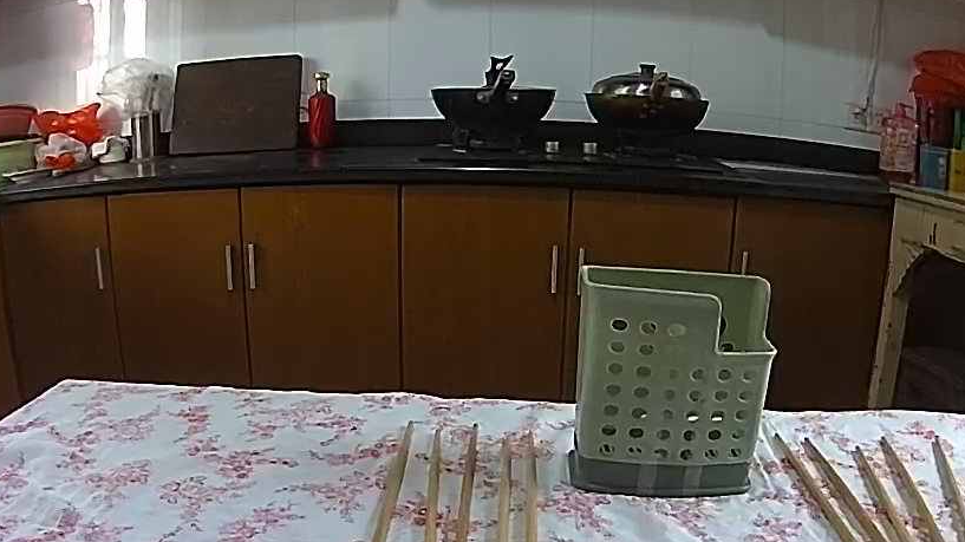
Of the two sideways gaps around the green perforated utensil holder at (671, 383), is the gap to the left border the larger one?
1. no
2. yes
2.
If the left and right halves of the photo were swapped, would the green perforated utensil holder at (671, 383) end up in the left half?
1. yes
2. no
1.
